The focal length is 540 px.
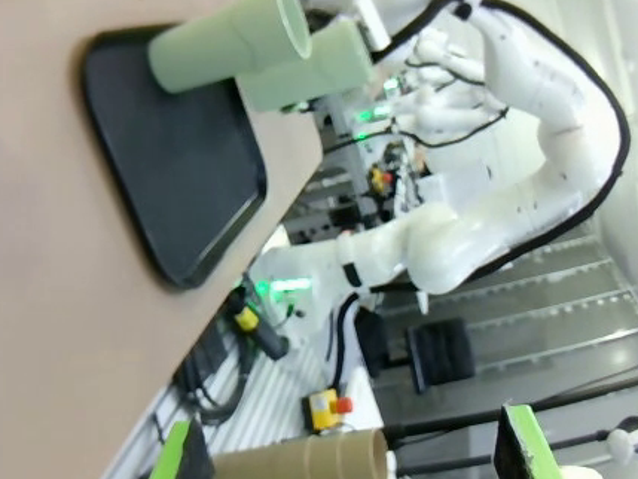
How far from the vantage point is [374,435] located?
70.0cm

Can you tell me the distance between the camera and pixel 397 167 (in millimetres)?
2942

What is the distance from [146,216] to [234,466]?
0.42m

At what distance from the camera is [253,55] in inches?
20.44

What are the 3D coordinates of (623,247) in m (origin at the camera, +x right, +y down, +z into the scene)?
(2.912, 0.078, 4.617)

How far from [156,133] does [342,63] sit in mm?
259

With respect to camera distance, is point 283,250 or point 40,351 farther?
point 283,250

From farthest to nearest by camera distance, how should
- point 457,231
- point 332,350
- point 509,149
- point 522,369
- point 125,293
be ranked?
1. point 509,149
2. point 522,369
3. point 332,350
4. point 457,231
5. point 125,293

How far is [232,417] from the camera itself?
84.3 cm

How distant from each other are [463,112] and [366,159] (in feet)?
1.75

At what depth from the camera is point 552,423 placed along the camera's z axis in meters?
3.27

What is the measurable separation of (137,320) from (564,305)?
4.53 metres

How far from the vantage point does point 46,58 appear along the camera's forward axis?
38.7cm

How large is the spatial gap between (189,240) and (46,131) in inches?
8.32

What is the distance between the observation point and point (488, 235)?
2.981 feet

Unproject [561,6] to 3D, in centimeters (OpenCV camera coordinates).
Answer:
(236.7, -226.3, 458.1)

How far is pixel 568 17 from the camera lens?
4.52 meters

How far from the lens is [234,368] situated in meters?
0.89

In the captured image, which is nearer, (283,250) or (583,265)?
(283,250)

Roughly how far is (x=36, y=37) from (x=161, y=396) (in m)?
0.48

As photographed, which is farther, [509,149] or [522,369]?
[509,149]

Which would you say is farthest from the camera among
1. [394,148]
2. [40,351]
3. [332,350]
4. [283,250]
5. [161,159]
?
[394,148]

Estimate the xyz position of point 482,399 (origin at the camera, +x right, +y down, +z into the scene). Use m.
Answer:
(1.181, 1.152, 3.676)
